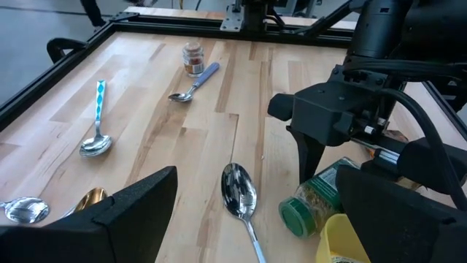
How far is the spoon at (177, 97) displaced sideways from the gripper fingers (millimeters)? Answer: Probably 112 millimeters left.
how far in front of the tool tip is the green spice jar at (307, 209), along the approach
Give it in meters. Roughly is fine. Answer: 0.11 meters more.
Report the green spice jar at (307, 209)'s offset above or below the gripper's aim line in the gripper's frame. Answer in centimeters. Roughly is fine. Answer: Shift 10 centimeters down.
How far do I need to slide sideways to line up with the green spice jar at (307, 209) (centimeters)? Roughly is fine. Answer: It's 6 centimeters right.
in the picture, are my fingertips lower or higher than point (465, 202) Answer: In the picture, the fingertips appear higher than point (465, 202).
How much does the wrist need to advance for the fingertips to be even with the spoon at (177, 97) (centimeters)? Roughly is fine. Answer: 31 centimeters forward.
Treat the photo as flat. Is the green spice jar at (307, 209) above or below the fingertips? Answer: The green spice jar at (307, 209) appears below the fingertips in the photo.
